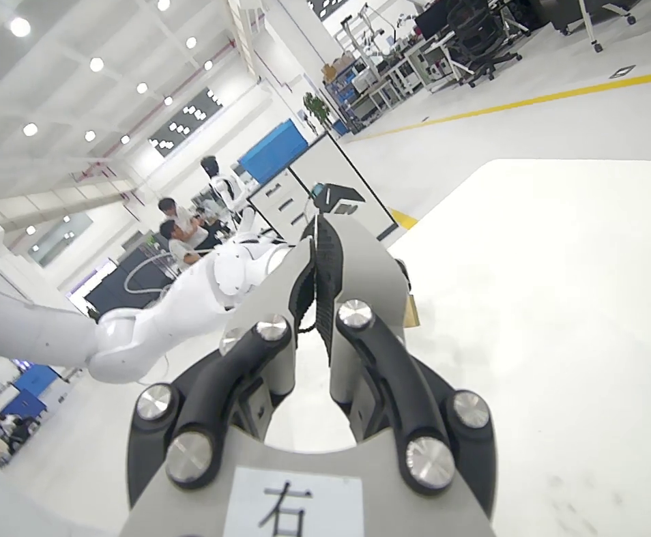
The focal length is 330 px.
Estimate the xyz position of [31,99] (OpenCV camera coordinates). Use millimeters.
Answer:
(-3508, -2009, 3333)

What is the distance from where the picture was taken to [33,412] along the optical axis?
15.174 ft

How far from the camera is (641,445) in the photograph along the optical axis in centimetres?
22.7

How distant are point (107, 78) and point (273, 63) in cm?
306.9

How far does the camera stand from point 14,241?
16.667 feet

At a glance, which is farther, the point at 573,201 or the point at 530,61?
the point at 530,61

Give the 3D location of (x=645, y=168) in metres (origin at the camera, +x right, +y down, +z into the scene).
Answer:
(0.386, -0.119, 0.392)

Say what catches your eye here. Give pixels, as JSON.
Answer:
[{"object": "padlock", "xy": [411, 309]}]

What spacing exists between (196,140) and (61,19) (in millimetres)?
3308

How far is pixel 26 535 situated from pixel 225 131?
22.150ft

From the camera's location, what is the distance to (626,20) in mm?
2461

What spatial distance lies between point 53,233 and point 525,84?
732.4 cm

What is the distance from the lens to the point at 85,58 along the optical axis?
347.0 cm

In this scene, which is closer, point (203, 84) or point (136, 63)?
point (136, 63)

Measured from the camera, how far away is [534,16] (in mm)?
3911

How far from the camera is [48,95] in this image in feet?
11.475

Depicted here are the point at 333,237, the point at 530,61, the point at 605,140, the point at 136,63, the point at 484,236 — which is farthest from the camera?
the point at 136,63

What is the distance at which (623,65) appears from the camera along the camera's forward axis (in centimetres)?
203.6
